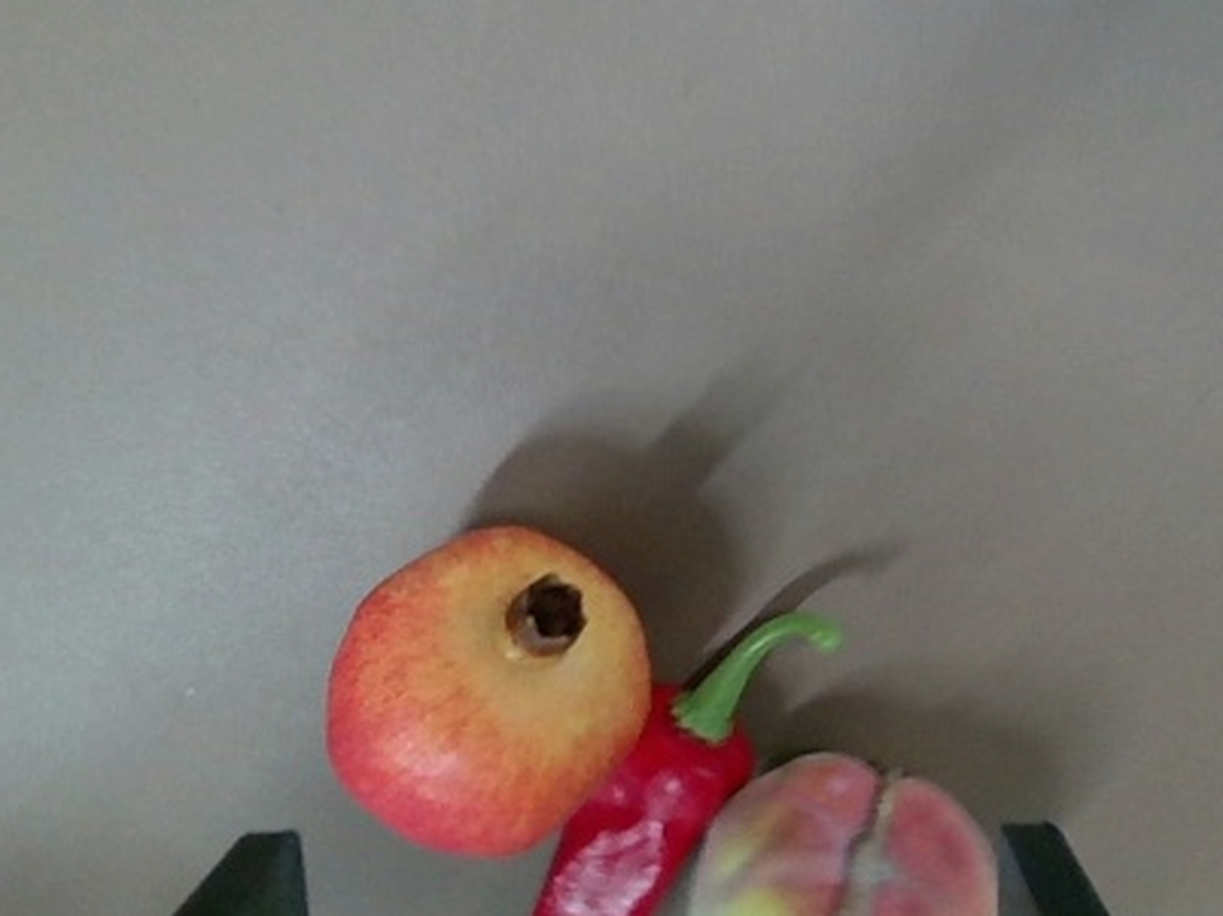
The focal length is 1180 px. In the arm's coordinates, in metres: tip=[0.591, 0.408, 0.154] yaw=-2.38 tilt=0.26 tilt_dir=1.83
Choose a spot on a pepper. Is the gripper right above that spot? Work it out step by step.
Pepper: at (625, 847)
Going straight down, the gripper lands at: (756, 452)
Offset right in the image ~ -0.033 m
Offset up in the image ~ -0.103 m
Image right, in the arm's axes = (cos(yaw), sin(yaw)) = (cos(-2.38), sin(-2.38)) = (-0.724, -0.690)
Image up, in the arm's axes = (-sin(yaw), cos(yaw)) = (0.690, -0.724)
Move = offset right * image right + offset up * image up = -0.033 * (-0.724, -0.690) + (-0.103) * (0.690, -0.724) = (-0.047, 0.097) m
Goal = tip + move = (0.591, 0.408) + (-0.047, 0.097) = (0.544, 0.505) m
Length of the move = sqrt((-0.047)**2 + 0.097**2) = 0.108 m
Lined up (within 0.02 m)? 0.108 >= 0.02, so no
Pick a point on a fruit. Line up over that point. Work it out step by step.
Fruit: at (491, 671)
Going straight down, the gripper lands at: (756, 452)
Offset right in the image ~ -0.052 m
Offset up in the image ~ -0.027 m
Image right, in the arm's axes = (cos(yaw), sin(yaw)) = (cos(-2.38), sin(-2.38)) = (-0.724, -0.690)
Image up, in the arm's axes = (-sin(yaw), cos(yaw)) = (0.690, -0.724)
Move = offset right * image right + offset up * image up = -0.052 * (-0.724, -0.690) + (-0.027) * (0.690, -0.724) = (0.019, 0.055) m
Goal = tip + move = (0.591, 0.408) + (0.019, 0.055) = (0.610, 0.463) m
Length of the move = sqrt(0.019**2 + 0.055**2) = 0.058 m
Lined up already (within 0.02 m)? 0.058 >= 0.02, so no
